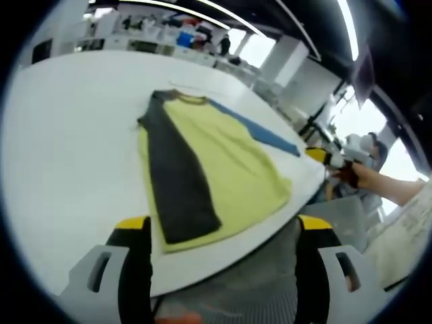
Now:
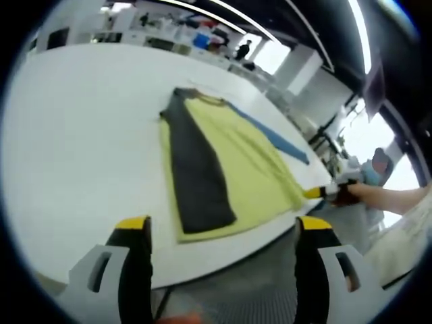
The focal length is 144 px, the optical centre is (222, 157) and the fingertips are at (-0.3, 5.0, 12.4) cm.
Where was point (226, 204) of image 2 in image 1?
[211, 210]
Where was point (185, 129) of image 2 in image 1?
[164, 134]
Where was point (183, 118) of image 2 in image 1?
[162, 122]
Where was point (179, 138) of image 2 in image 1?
[157, 145]
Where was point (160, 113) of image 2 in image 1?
[138, 119]
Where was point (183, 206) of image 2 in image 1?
[164, 217]
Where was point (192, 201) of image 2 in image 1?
[173, 210]
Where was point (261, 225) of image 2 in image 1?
[248, 228]
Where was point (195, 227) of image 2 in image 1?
[178, 237]
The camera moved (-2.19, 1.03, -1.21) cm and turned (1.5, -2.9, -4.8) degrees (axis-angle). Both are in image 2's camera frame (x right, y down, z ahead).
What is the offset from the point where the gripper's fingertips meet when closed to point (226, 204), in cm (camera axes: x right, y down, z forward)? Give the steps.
In image 1: (211, 210)
Lens distortion: too large to triangulate
Depth by eye ≈ 22.6 cm
Right of the camera ≈ 0.8 cm
Down from the camera ≈ 7.7 cm
Offset = (right, down, depth) − fingertips = (0.8, 7.7, 22.6) − (-0.3, 5.0, 12.4) = (1.1, 2.7, 10.2) cm
Between the fingers? no
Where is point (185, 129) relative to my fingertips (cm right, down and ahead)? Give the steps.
In image 1: (164, 134)
Lens distortion: too large to triangulate
Depth by eye ≈ 28.3 cm
Right of the camera = (x − centre x) × depth ÷ focal length = (185 − 222) × 28.3 ÷ 144 = -7.3 cm
Down from the camera = (y − centre y) × depth ÷ focal length = (129 − 157) × 28.3 ÷ 144 = -5.5 cm
Offset = (right, down, depth) − fingertips = (-7.3, -5.5, 28.3) − (-0.3, 5.0, 12.4) = (-7.0, -10.5, 15.9) cm
Between the fingers? no
